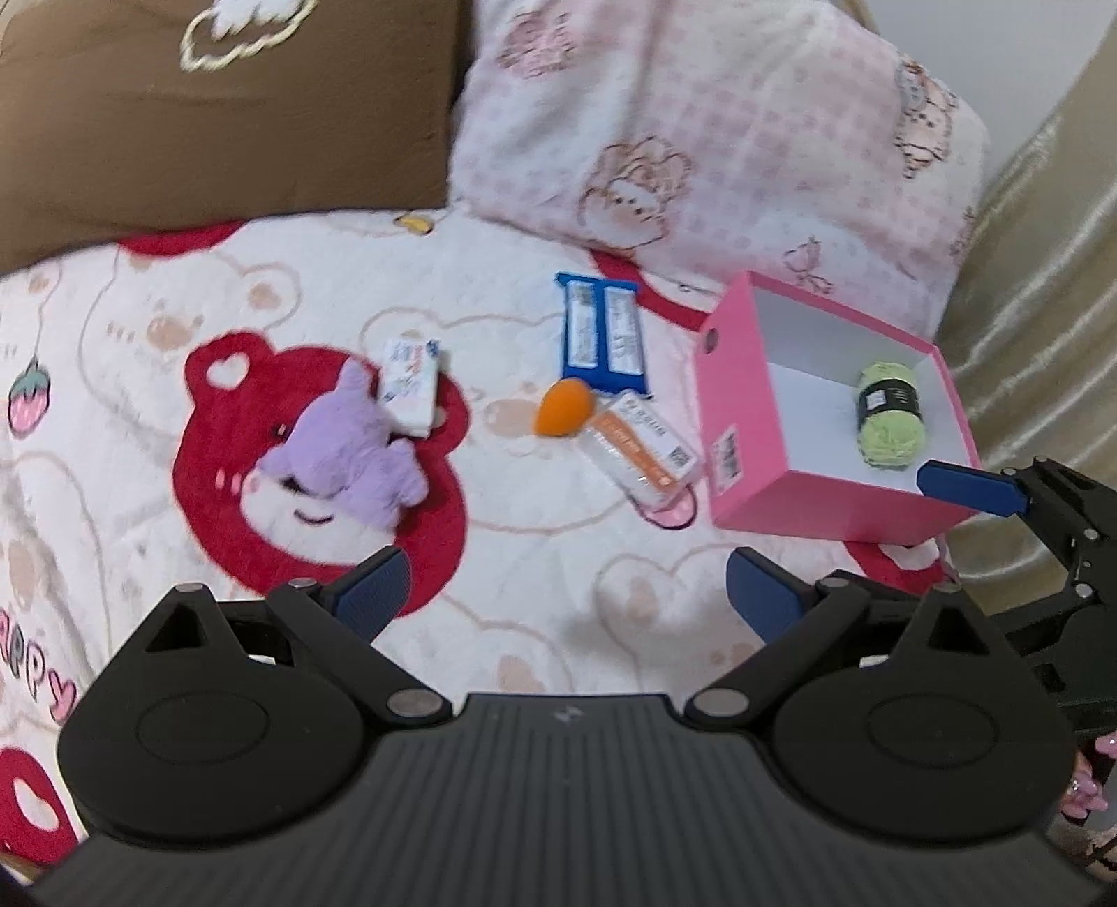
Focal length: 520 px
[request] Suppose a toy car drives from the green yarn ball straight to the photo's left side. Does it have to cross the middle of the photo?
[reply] yes
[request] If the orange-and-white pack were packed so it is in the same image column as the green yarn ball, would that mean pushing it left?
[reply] no
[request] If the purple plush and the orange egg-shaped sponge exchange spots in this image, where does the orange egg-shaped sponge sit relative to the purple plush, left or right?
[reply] left
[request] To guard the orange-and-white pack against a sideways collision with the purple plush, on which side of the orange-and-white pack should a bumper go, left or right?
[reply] left
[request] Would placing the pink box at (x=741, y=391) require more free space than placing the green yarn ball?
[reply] yes
